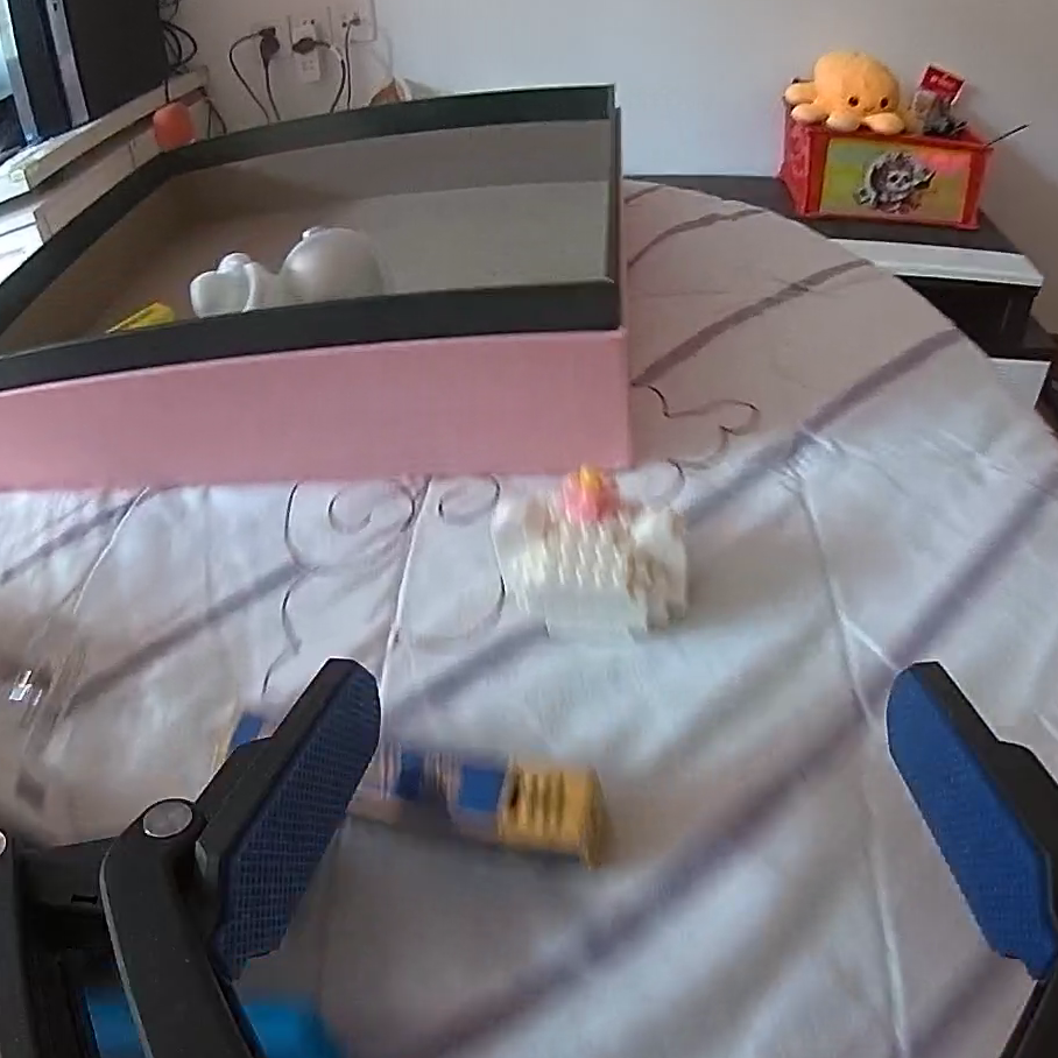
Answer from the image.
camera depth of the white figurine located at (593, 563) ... 153mm
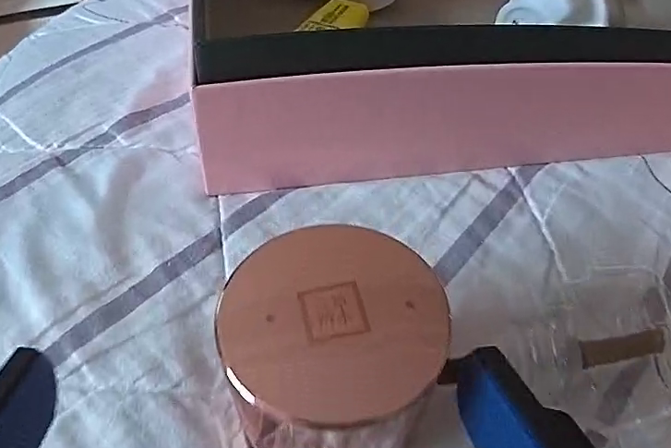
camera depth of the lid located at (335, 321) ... 105mm
